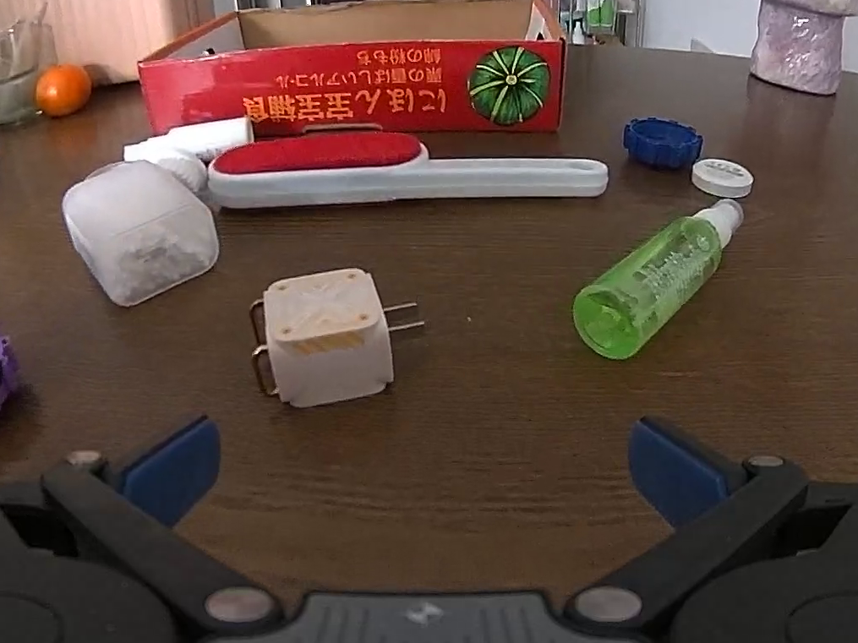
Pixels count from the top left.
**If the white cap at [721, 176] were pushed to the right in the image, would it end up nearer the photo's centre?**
no

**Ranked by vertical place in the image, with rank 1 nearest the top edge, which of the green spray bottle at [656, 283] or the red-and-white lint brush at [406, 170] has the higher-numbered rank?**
the green spray bottle

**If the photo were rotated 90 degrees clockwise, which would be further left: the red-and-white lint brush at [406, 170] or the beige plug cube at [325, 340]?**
the beige plug cube

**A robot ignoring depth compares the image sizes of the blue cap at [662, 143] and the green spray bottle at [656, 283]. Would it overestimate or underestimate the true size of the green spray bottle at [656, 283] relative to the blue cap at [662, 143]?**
overestimate

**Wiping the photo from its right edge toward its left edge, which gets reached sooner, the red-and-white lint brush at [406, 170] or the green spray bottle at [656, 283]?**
the green spray bottle

